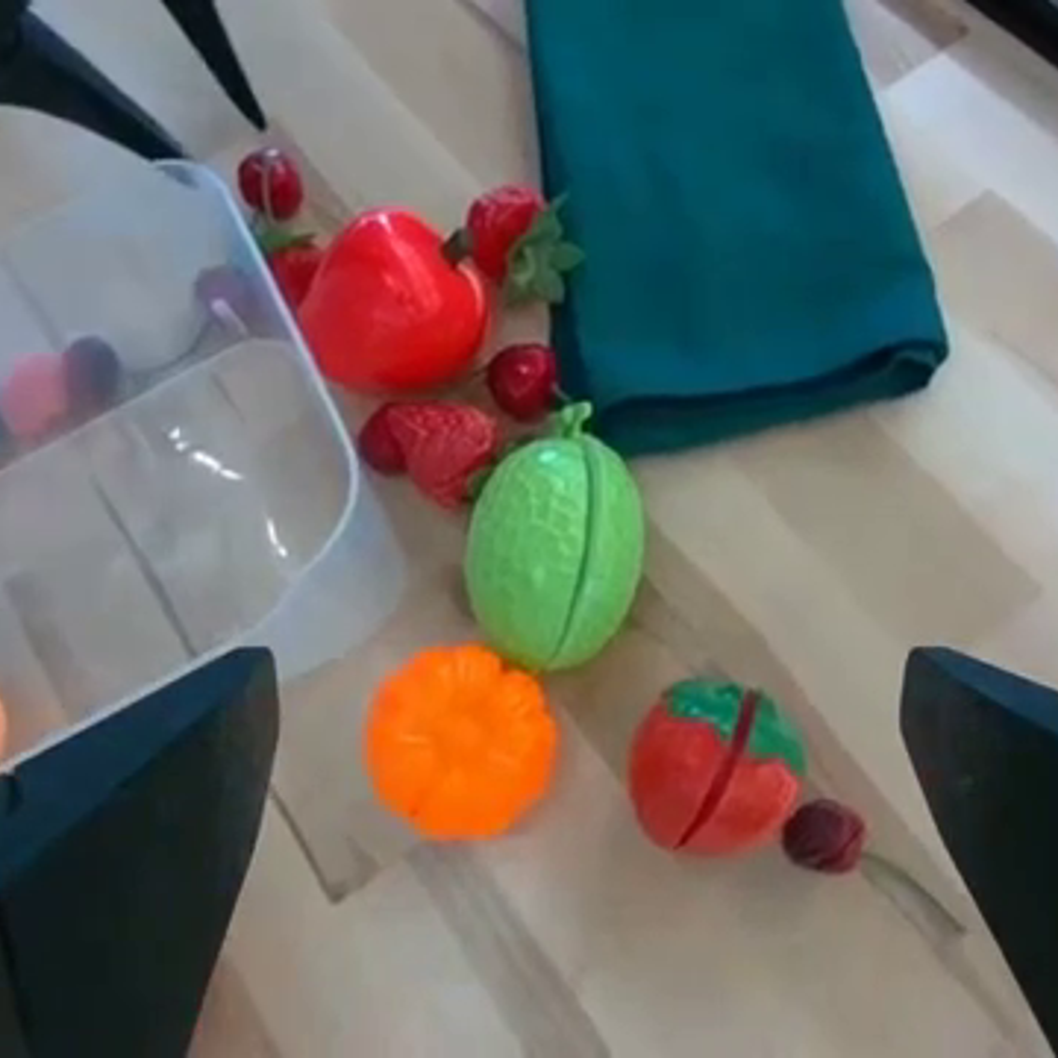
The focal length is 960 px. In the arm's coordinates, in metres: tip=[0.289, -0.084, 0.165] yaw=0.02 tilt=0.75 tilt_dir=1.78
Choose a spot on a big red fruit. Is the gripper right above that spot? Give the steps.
Big red fruit: at (718, 759)
Where the gripper would land: (671, 805)
Gap right in the picture ≈ 0.012 m
Gap up in the picture ≈ 0.010 m
Picture right, in the arm's axes = (cos(yaw), sin(yaw)) = (cos(0.02), sin(0.02)) = (1.000, 0.020)
Picture up, in the arm's axes = (-sin(yaw), cos(yaw)) = (-0.020, 1.000)
Move = gap right × picture right + gap up × picture up = 0.012 × (1.000, 0.020) + 0.010 × (-0.020, 1.000) = (0.012, 0.010) m
Target = tip + move = (0.289, -0.084) + (0.012, 0.010) = (0.301, -0.074) m
Length of the move = √(0.012² + 0.010²) = 0.016 m
Lined up (within 0.02 m)? 0.016 < 0.02, so yes
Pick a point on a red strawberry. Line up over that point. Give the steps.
Red strawberry: at (445, 430)
Where the gripper would land: (671, 805)
Gap right in the picture ≈ -0.063 m
Gap up in the picture ≈ 0.110 m
Picture right, in the arm's axes = (cos(yaw), sin(yaw)) = (cos(0.02), sin(0.02)) = (1.000, 0.020)
Picture up, in the arm's axes = (-sin(yaw), cos(yaw)) = (-0.020, 1.000)
Move = gap right × picture right + gap up × picture up = -0.063 × (1.000, 0.020) + 0.110 × (-0.020, 1.000) = (-0.065, 0.109) m
Target = tip + move = (0.289, -0.084) + (-0.065, 0.109) = (0.224, 0.025) m
Length of the move = √((-0.065)² + 0.109²) = 0.127 m
Already lined up (within 0.02 m)? 0.127 ≥ 0.02, so no
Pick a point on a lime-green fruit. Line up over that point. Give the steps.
Lime-green fruit: at (553, 539)
Where the gripper would land: (671, 805)
Gap right in the picture ≈ -0.028 m
Gap up in the picture ≈ 0.069 m
Picture right, in the arm's axes = (cos(yaw), sin(yaw)) = (cos(0.02), sin(0.02)) = (1.000, 0.020)
Picture up, in the arm's axes = (-sin(yaw), cos(yaw)) = (-0.020, 1.000)
Move = gap right × picture right + gap up × picture up = -0.028 × (1.000, 0.020) + 0.069 × (-0.020, 1.000) = (-0.029, 0.068) m
Target = tip + move = (0.289, -0.084) + (-0.029, 0.068) = (0.260, -0.016) m
Length of the move = √((-0.029)² + 0.068²) = 0.074 m
Already lined up (within 0.02 m)? 0.074 ≥ 0.02, so no
